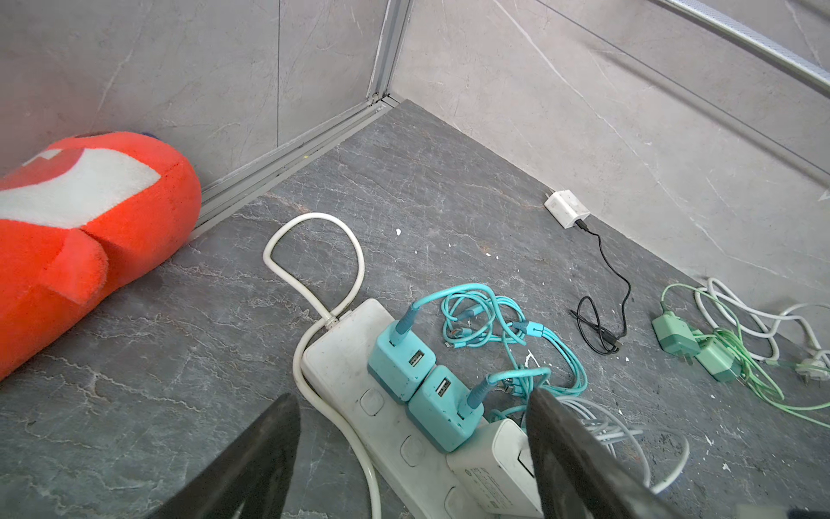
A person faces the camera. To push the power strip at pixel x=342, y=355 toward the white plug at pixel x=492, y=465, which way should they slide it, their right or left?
Left
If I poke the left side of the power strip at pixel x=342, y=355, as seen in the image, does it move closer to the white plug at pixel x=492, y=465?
Yes
